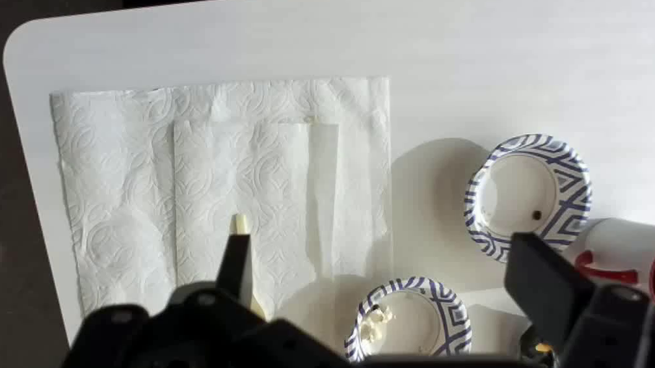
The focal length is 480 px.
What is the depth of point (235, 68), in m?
0.511
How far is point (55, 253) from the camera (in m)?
0.525
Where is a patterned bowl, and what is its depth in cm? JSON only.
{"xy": [529, 186], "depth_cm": 55.8}
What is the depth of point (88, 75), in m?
0.499
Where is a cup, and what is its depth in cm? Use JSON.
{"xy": [644, 255], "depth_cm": 49.3}
